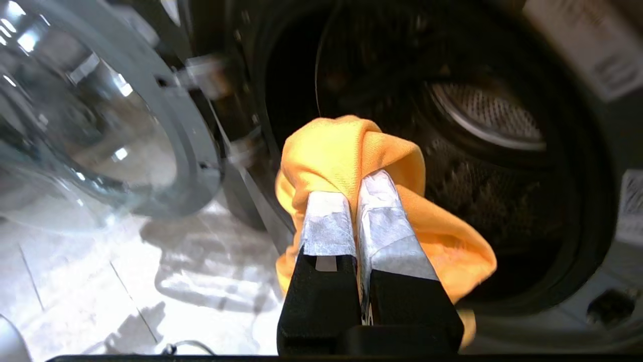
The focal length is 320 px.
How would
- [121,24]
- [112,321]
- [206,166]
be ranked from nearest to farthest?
[121,24] → [206,166] → [112,321]

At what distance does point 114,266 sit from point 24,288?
282mm

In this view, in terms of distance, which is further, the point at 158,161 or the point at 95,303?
the point at 95,303

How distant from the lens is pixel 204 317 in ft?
2.878

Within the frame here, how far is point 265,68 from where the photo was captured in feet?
1.378

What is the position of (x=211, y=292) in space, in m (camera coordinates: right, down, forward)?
(-0.320, 0.316, 0.918)

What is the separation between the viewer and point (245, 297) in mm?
900

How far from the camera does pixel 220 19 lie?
40.2 cm

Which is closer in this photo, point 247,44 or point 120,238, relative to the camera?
point 247,44

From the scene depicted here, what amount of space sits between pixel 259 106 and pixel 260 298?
604 mm

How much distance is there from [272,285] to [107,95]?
62.9cm

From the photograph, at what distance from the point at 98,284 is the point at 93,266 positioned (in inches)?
3.00

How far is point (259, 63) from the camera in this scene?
42.2 centimetres

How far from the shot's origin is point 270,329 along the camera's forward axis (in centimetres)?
83.8

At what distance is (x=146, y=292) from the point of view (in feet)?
3.080

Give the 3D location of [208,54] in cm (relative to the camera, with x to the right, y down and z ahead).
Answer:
(-15.0, -16.5, 41.7)

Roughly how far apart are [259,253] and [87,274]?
55.2 cm

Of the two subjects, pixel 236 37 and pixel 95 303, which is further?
pixel 95 303

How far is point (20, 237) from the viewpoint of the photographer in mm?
1114

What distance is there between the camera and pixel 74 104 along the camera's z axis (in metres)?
0.509

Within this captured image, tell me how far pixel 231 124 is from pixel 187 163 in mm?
110

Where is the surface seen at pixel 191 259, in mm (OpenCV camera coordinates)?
(-406, 236, 985)

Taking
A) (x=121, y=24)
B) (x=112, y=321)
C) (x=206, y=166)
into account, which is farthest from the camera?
(x=112, y=321)
